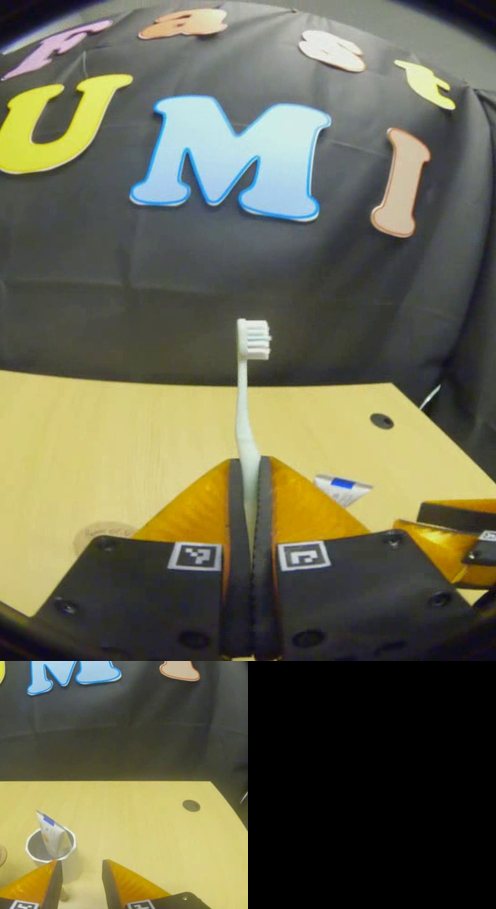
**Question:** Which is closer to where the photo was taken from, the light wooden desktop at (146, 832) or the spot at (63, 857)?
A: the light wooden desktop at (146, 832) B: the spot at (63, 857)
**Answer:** B

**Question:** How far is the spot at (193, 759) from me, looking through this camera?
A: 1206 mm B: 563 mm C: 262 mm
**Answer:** B

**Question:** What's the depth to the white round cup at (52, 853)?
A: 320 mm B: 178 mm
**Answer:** B

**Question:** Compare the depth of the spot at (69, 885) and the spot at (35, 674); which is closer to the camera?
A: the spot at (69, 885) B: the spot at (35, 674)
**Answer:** A

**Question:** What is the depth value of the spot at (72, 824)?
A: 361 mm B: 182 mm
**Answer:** A

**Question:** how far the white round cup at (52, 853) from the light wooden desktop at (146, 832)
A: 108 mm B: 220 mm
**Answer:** B

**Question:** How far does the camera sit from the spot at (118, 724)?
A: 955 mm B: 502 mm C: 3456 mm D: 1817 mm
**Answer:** B

